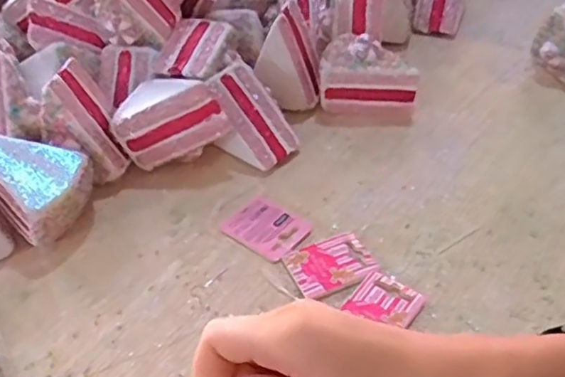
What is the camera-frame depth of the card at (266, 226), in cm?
43.9
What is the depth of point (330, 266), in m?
0.409
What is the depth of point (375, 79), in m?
0.503
